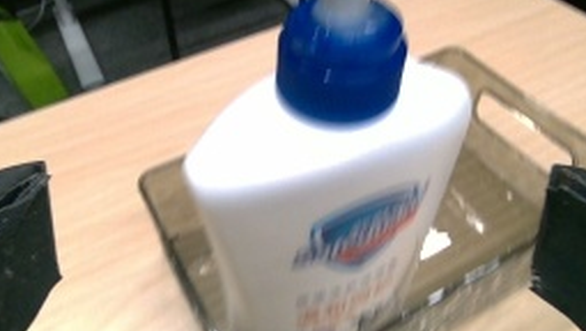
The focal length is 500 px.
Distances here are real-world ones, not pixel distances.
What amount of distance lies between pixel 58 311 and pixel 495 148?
34.5cm

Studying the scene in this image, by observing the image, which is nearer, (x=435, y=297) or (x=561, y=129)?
(x=435, y=297)

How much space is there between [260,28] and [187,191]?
1291 mm

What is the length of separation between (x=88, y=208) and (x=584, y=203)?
36.5 centimetres

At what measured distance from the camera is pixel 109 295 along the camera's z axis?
1.097 feet

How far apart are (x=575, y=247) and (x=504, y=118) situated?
398mm

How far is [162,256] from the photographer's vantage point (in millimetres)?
356

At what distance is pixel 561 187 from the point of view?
89 mm

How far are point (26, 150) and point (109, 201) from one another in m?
0.106

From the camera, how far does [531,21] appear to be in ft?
1.841

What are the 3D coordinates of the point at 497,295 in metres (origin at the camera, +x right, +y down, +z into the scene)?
(0.126, 0.081, 0.324)

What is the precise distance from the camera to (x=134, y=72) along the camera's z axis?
143.5 centimetres

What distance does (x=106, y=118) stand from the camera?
1.481 ft

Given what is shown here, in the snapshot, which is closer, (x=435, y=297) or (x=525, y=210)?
(x=435, y=297)

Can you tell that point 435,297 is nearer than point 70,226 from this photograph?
Yes

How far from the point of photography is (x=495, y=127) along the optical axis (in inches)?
17.68

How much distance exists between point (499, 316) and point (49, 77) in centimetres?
124.9

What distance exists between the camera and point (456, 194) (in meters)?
0.398

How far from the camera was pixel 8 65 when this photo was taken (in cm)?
118.9

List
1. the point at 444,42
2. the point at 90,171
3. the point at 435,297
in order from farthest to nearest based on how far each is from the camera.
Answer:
the point at 444,42 > the point at 90,171 > the point at 435,297

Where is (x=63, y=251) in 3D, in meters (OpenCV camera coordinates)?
(-0.170, 0.064, 0.355)

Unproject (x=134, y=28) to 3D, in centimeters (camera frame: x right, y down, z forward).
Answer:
(-52.1, -44.8, 158.2)

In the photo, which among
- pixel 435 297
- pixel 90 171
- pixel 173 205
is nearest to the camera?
pixel 435 297
